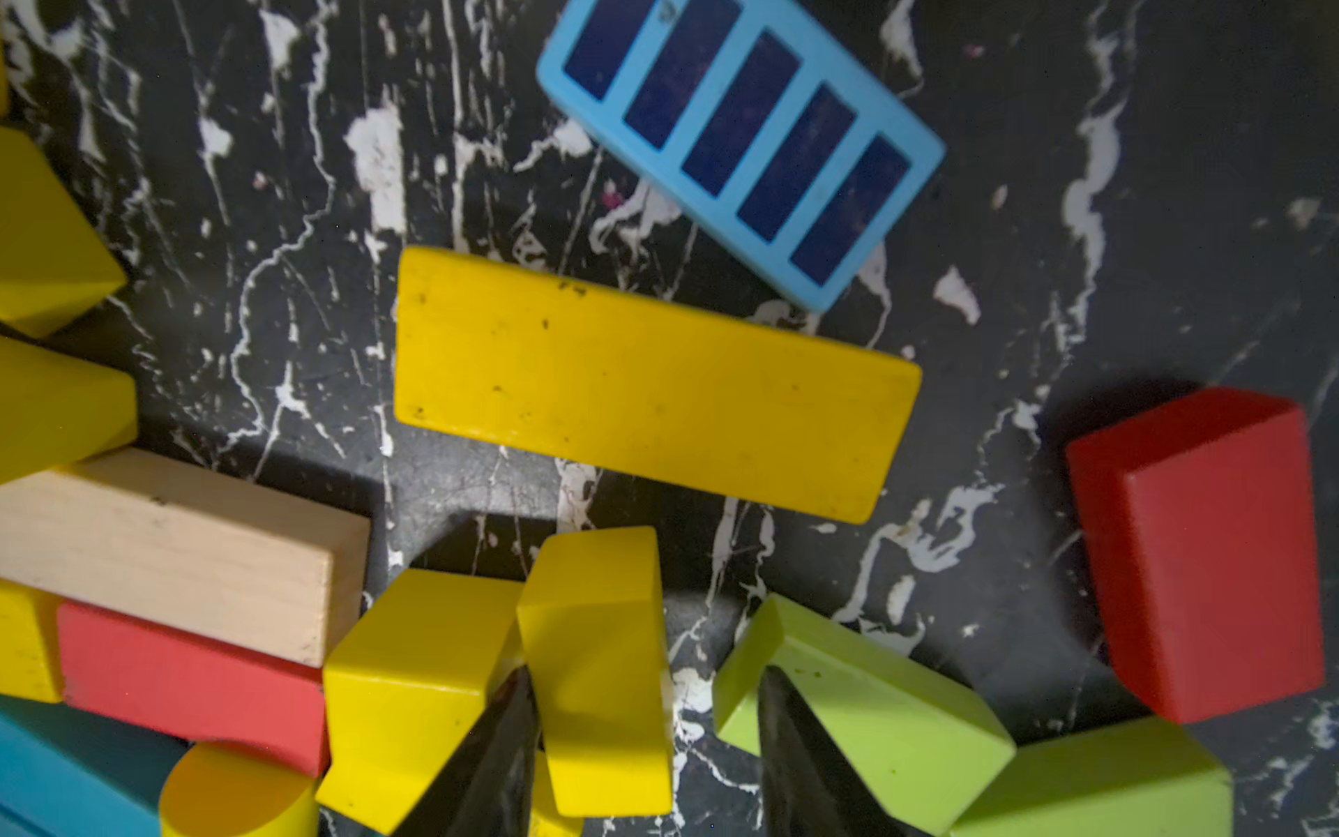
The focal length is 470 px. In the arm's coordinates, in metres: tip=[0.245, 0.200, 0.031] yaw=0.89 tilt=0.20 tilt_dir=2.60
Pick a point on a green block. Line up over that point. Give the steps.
Green block: pixel (923, 739)
Where the gripper would land: (652, 691)
Offset right in the picture ≈ 0.058 m
Offset up in the picture ≈ -0.015 m
Picture right, in the arm's axes = (cos(yaw), sin(yaw)) = (cos(0.89), sin(0.89)) = (0.629, 0.777)
Picture up, in the arm's axes = (-sin(yaw), cos(yaw)) = (-0.777, 0.629)
Move = offset right × picture right + offset up × picture up = 0.058 × (0.629, 0.777) + (-0.015) × (-0.777, 0.629) = (0.048, 0.036) m
Goal = tip + move = (0.245, 0.200) + (0.048, 0.036) = (0.293, 0.236) m
Length of the move = √(0.048² + 0.036²) = 0.060 m
Lined up before moving (within 0.02 m)? 0.060 ≥ 0.02, so no
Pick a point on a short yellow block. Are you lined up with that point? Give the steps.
Short yellow block: pixel (415, 669)
Where the gripper would land: (652, 691)
Offset right in the picture ≈ -0.043 m
Offset up in the picture ≈ 0.012 m
Picture right, in the arm's axes = (cos(yaw), sin(yaw)) = (cos(0.89), sin(0.89)) = (0.629, 0.777)
Picture up, in the arm's axes = (-sin(yaw), cos(yaw)) = (-0.777, 0.629)
Move = offset right × picture right + offset up × picture up = -0.043 × (0.629, 0.777) + 0.012 × (-0.777, 0.629) = (-0.036, -0.026) m
Goal = tip + move = (0.245, 0.200) + (-0.036, -0.026) = (0.209, 0.174) m
Length of the move = √((-0.036)² + (-0.026)²) = 0.044 m
Lined up (within 0.02 m)? 0.044 ≥ 0.02, so no
